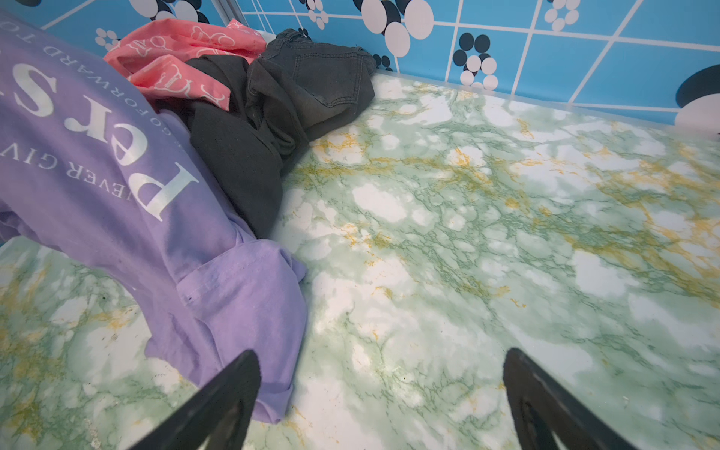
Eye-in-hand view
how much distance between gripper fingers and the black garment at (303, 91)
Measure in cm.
Roughly 36.3 centimeters.
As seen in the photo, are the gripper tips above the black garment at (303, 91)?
No.
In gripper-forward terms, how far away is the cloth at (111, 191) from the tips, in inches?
5.3 inches along the approach axis.
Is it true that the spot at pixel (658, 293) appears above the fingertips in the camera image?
Yes.
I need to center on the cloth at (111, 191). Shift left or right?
I'm going with left.
